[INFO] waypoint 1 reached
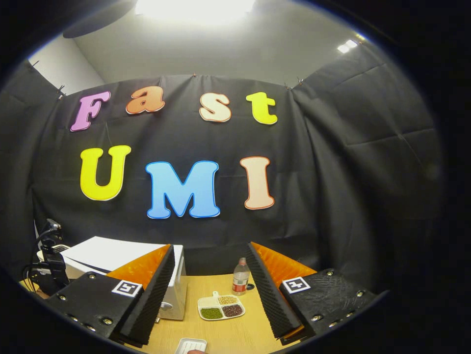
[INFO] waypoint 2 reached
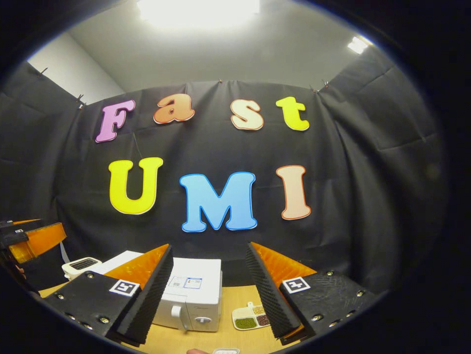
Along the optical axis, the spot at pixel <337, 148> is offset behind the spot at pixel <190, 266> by 32 cm.
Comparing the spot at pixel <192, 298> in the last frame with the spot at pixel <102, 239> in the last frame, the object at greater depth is the spot at pixel <102, 239> in the last frame.
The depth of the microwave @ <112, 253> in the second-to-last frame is 34 cm.
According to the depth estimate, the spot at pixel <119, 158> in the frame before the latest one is 63 cm from the camera.
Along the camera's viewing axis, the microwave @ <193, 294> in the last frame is 28 cm out.
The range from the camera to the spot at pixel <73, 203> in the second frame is 52 cm.
